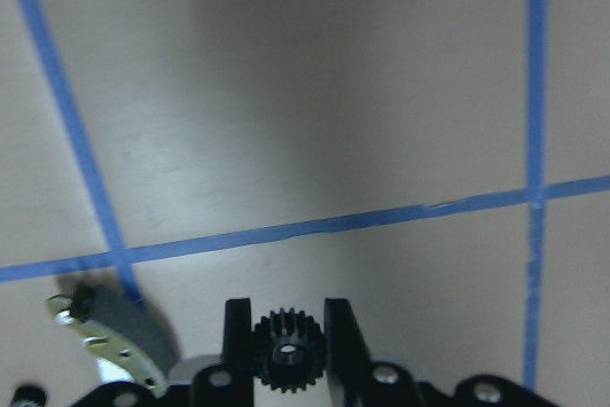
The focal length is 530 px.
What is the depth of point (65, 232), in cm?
29.6
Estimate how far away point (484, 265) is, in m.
0.32
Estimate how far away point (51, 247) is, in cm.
29.9
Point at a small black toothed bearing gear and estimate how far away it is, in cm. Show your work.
Position in the image: (287, 336)
Edge pixels: (288, 311), (291, 390)
Apparent span = √((291 − 288)² + (390 − 311)²) = 79 px
Actual span ≈ 2.2 cm
Distance = focal length × actual span / apparent span = 530 × 2.2 / 79 = 14.8 cm
